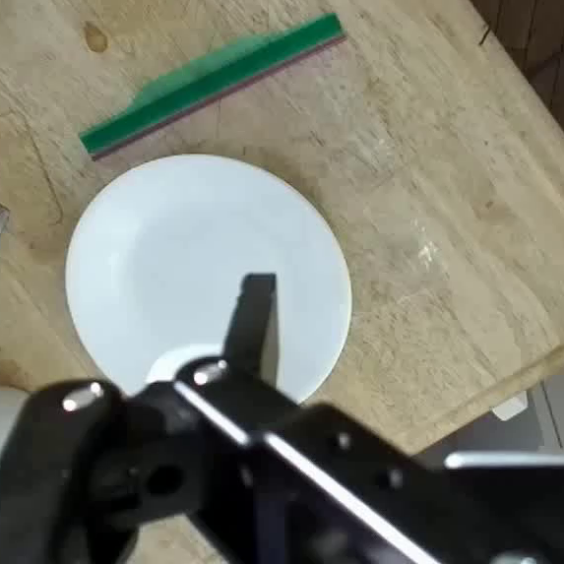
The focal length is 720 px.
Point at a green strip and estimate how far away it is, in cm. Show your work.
Location: (219, 70)
Opposite edges: (80, 140), (335, 15)
Size in the image = sqrt((335 - 80)^2 + (140 - 15)^2) = 284 px
Physical size ≈ 16.7 cm
Depth = focal length * physical size / size in the image = 720 * 16.7 / 284 = 42.3 cm
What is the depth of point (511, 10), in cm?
126.2
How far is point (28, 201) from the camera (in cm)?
44.4
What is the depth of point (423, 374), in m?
0.441
